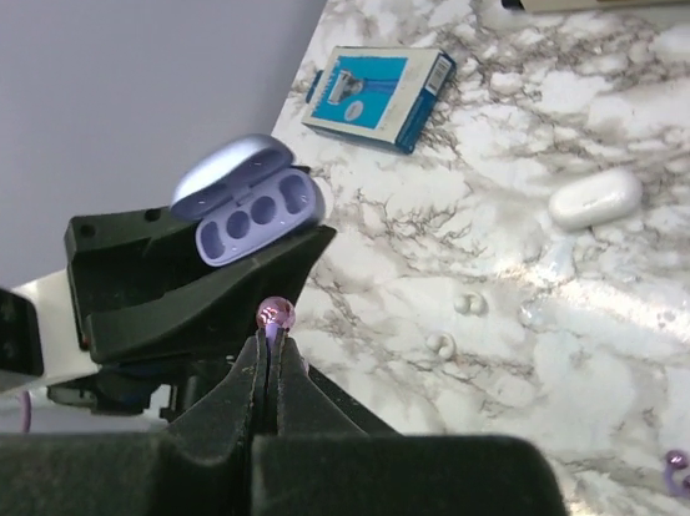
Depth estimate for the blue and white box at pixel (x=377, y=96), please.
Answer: The camera is 23.1 inches from the blue and white box at pixel (x=377, y=96).
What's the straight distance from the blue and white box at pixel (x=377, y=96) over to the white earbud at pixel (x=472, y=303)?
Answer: roughly 11.1 inches
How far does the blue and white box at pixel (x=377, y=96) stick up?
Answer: I'd say 1.3 inches.
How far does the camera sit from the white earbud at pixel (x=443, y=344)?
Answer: Maybe 18.6 inches.
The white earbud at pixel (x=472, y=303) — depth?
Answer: Close to 18.1 inches.
